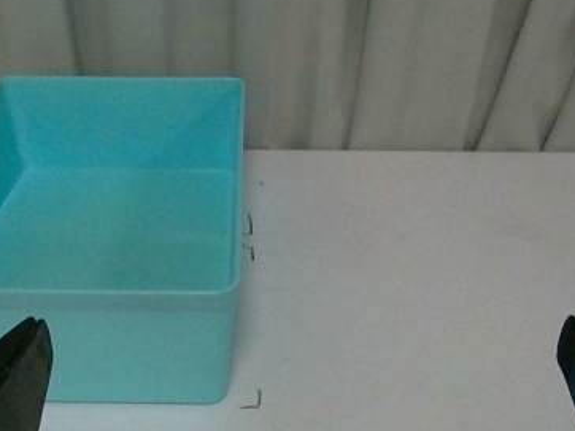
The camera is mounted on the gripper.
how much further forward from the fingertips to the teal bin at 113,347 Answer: Approximately 19.4 cm
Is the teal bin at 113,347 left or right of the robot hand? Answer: Left
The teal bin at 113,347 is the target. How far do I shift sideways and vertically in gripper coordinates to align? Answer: 8.1 cm left, 19.3 cm down
